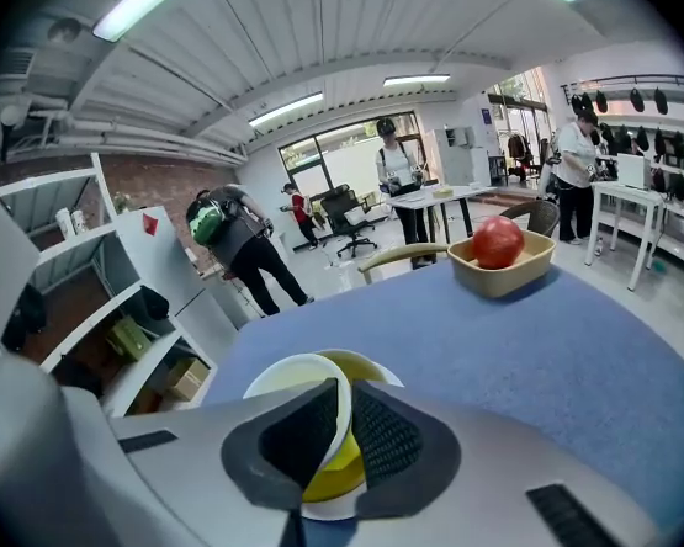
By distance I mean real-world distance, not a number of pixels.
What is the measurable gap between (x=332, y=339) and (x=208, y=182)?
3908 millimetres

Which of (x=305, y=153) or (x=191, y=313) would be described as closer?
(x=191, y=313)

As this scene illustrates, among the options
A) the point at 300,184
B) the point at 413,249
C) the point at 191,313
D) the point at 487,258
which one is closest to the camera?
the point at 487,258

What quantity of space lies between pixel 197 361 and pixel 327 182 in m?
4.552

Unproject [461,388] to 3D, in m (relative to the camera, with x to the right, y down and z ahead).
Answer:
(0.115, 0.109, 0.140)

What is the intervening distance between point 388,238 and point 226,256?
2.575 meters

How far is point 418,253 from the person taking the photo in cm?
73.8

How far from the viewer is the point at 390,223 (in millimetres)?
4027

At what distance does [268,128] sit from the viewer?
349.4 cm

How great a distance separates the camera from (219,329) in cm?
152.7

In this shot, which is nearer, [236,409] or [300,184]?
[236,409]

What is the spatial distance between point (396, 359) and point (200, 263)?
2.848 m

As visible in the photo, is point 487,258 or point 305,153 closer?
point 487,258

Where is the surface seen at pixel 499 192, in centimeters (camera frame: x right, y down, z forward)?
(360.8, -194.3, 337.3)

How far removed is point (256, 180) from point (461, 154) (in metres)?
5.011

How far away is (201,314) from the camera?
1.370 meters

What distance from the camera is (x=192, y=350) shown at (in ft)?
3.732

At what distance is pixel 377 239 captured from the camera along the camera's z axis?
3.317 meters

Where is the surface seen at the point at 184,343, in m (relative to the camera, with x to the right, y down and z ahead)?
(-1.219, 0.510, 1.120)

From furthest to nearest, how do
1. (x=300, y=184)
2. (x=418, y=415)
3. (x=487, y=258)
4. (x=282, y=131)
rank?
(x=300, y=184), (x=282, y=131), (x=487, y=258), (x=418, y=415)

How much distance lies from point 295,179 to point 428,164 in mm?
3483

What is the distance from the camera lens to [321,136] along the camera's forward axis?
4.066 m

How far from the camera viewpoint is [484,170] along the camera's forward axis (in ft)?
12.388
